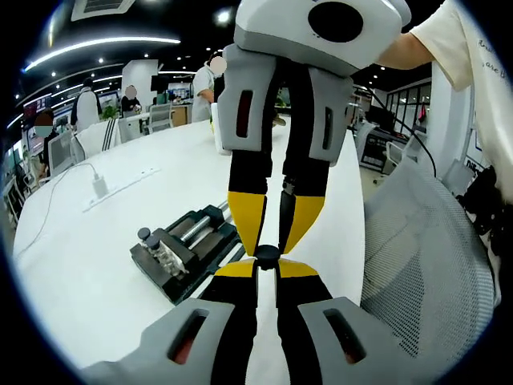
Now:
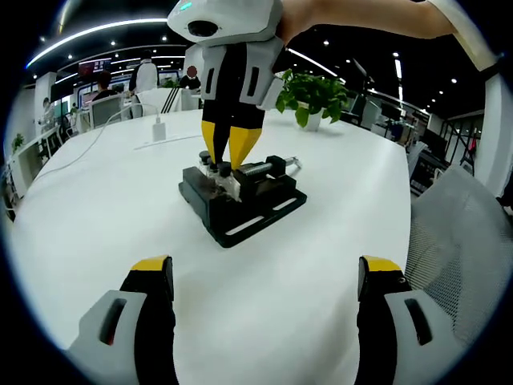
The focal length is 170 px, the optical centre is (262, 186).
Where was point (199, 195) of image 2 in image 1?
[152, 280]
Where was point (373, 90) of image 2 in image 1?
hidden
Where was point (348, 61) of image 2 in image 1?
hidden
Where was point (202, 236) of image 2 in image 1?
[168, 307]
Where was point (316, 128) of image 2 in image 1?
hidden
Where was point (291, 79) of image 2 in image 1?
hidden
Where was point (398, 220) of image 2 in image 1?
[350, 231]
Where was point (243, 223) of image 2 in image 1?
[197, 287]
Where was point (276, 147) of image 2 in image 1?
[215, 176]
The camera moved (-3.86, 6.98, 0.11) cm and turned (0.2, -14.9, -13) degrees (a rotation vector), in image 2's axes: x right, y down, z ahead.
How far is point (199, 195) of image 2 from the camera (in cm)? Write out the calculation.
Same point in image 1: (152, 280)
Lens distortion: too large to triangulate
Estimated depth ≈ 17.2 cm
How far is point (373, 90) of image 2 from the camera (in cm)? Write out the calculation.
Same point in image 1: hidden, so can't triangulate
Estimated depth ≈ 402.5 cm
